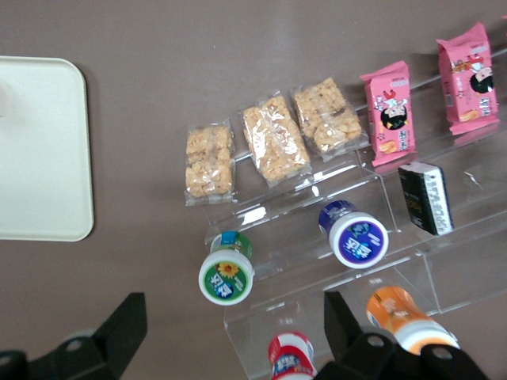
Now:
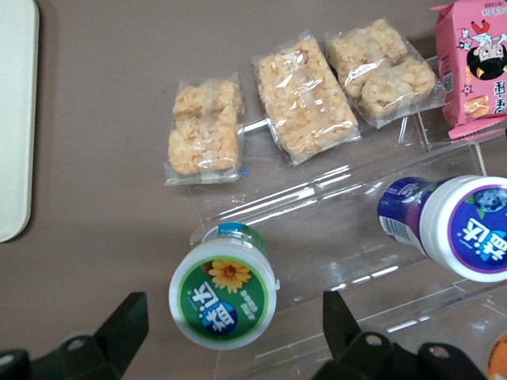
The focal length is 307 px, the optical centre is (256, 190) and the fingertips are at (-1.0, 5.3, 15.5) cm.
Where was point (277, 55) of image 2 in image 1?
[256, 108]
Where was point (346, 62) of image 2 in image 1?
[304, 113]
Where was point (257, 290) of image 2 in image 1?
[242, 277]
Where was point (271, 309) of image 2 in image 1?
[250, 285]
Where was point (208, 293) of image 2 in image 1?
[218, 279]
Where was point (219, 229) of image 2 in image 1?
[222, 238]
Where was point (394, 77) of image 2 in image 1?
[334, 127]
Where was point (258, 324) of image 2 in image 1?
[244, 293]
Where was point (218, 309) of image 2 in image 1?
[223, 286]
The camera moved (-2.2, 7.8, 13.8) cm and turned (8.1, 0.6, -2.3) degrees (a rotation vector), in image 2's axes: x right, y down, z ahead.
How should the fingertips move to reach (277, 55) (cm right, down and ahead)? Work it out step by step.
Same point in image 1: (256, 108)
Lens distortion: small
Without the rotation = (256, 108) rotated by (-8.1, -0.6, 2.3) degrees = (255, 153)
Disparity in y = 153 − 55 = 98 px
Pixels from centre = 153 − 190 = -37 px
Depth = (focal length × move down − pixels from centre × move ahead) ÷ disparity = (307 × 7.8 − (-37) × 13.8) ÷ 98 = (2394.6 − (-510.6)) ÷ 98 = 2905.2 ÷ 98 = 29.6 cm
Right of the camera ≈ 2.0 cm
Down from the camera ≈ -13.2 cm
Offset = (right, down, depth) − fingertips = (2.0, -13.2, 29.6) − (-1.0, 5.3, 15.5) = (3.0, -18.5, 14.1) cm
Between the fingers? no
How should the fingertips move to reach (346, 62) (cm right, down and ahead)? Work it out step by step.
Same point in image 1: (304, 113)
Lens distortion: small
Without the rotation = (304, 113) rotated by (-8.1, -0.6, 2.3) degrees = (302, 160)
Disparity in y = 160 − 62 = 98 px
Pixels from centre = 160 − 190 = -30 px
Depth = (focal length × move down − pixels from centre × move ahead) ÷ disparity = (307 × 7.8 − (-30) × 13.8) ÷ 98 = (2394.6 − (-414)) ÷ 98 = 2808.6 ÷ 98 = 28.7 cm
Right of the camera ≈ 8.4 cm
Down from the camera ≈ -12.1 cm
Offset = (right, down, depth) − fingertips = (8.4, -12.1, 28.7) − (-1.0, 5.3, 15.5) = (9.4, -17.4, 13.2) cm
Between the fingers? no
